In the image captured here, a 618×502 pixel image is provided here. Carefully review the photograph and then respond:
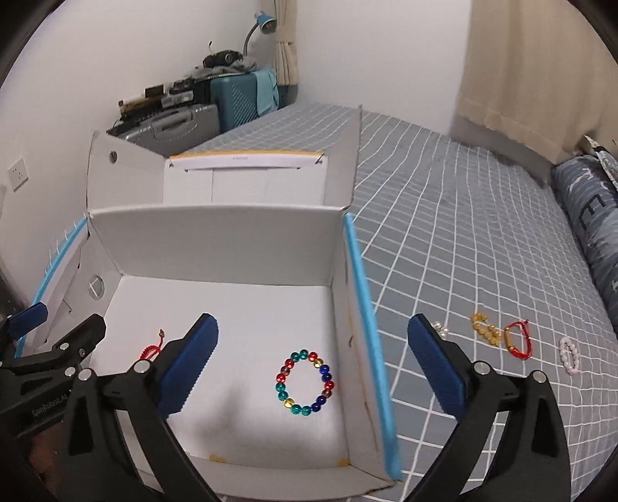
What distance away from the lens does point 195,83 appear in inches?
28.79

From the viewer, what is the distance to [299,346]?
244 mm

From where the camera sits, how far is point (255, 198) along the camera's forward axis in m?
0.44

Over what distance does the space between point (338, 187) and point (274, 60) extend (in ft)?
3.57

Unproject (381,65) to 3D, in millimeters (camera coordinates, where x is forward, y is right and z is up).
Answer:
(834, 310, 878)

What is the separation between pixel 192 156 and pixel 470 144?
1.11 meters

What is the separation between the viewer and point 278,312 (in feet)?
0.90

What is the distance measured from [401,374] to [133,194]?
47.0 centimetres

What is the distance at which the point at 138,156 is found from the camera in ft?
1.00

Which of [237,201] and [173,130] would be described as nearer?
[237,201]

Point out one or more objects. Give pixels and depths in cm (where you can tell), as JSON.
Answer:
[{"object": "pale pink bead bracelet", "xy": [570, 355]}, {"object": "grey grid-pattern bed", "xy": [444, 251], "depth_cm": 38.9}]

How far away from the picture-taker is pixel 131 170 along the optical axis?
291 millimetres

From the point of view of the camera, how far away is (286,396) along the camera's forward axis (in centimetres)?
20.1

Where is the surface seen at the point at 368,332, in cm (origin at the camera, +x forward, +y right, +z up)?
(14.3, 3.4, -5.1)

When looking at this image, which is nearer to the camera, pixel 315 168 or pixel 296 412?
pixel 296 412

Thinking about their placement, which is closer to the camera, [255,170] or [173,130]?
[255,170]

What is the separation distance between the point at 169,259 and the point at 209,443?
0.727ft

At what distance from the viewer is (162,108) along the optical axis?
2.193 ft
